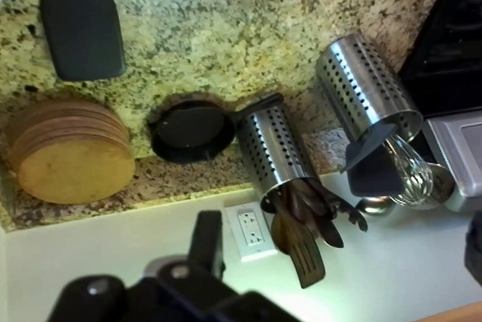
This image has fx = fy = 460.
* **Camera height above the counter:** 55.8cm
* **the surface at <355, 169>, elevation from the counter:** 24.2cm
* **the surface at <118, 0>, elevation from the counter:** 0.0cm
